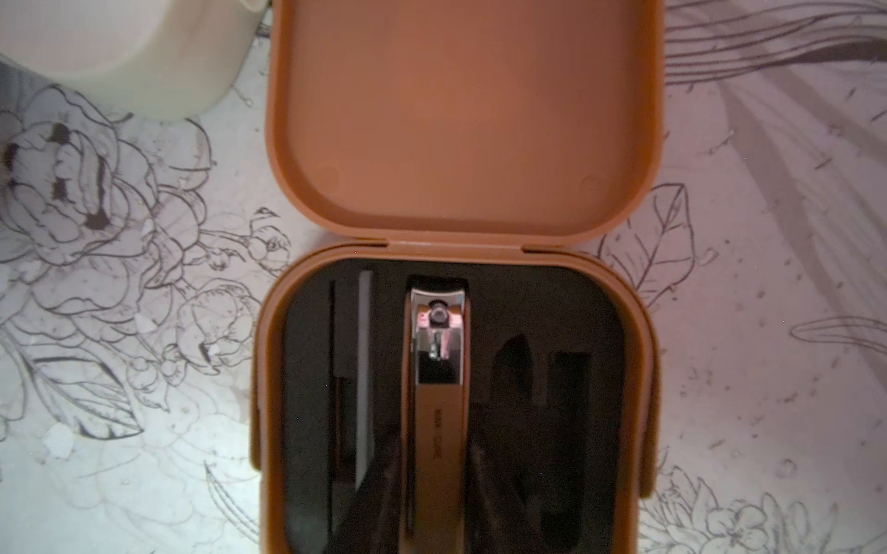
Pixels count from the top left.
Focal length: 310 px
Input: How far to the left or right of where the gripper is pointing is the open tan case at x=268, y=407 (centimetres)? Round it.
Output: 5 centimetres to the left.
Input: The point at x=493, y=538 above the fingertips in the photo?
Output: No.
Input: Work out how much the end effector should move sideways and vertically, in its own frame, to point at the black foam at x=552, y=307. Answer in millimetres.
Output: 33 millimetres to the right; 39 millimetres up.
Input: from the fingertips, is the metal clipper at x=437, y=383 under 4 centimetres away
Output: Yes.
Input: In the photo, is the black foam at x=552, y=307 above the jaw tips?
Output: Yes.
